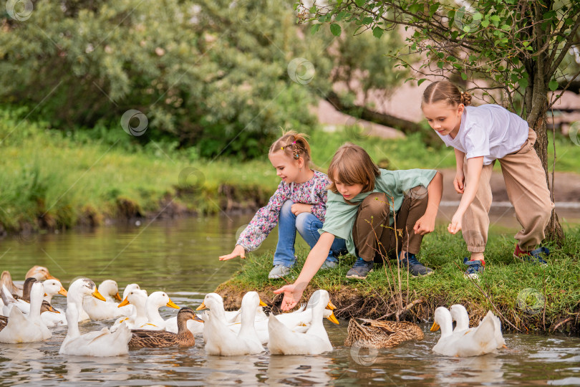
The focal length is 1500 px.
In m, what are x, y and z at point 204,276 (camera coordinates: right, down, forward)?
(-0.93, 0.90, 16.31)

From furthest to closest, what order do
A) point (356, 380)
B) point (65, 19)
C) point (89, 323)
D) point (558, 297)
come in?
point (65, 19) > point (89, 323) > point (558, 297) > point (356, 380)

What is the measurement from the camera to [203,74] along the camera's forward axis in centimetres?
4222

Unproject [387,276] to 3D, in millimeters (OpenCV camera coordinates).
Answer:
(713, 609, 10914)

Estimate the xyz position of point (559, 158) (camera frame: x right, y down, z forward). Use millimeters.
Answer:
(7843, -1010, 43500)

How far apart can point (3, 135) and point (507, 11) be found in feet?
87.1

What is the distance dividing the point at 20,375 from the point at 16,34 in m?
32.7

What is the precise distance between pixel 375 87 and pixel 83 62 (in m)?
12.6

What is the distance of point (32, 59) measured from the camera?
40.8 m

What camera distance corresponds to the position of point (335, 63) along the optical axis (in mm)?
48875

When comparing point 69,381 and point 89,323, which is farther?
point 89,323

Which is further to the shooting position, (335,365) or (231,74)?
(231,74)

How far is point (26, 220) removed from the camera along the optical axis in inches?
996

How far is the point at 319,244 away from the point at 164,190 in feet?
73.1

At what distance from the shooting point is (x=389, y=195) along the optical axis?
38.8ft

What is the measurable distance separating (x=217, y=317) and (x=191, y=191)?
26056mm

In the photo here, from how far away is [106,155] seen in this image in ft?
126

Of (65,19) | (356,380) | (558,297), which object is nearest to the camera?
(356,380)

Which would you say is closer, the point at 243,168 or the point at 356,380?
the point at 356,380

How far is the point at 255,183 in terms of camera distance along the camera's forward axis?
37.0 metres

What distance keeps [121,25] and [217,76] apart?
3.49 meters

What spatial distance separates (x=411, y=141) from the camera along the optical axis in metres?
49.6

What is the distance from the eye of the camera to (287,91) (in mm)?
45031
